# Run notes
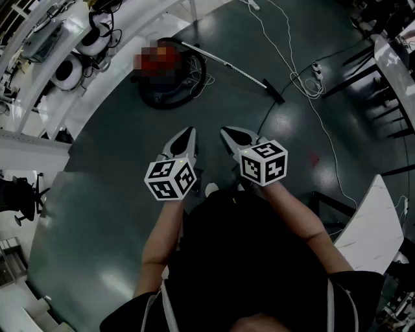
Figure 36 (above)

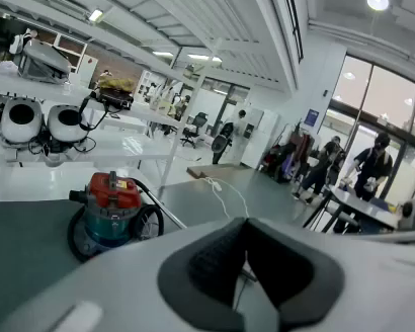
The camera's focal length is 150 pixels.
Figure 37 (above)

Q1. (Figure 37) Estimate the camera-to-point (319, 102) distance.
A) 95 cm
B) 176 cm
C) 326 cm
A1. C

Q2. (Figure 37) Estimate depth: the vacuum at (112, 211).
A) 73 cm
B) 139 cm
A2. A

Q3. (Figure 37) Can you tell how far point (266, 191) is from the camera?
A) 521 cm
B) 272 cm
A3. B

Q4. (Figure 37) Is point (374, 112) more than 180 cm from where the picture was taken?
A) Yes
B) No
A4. A

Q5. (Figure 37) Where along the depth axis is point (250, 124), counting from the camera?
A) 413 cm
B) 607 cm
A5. A

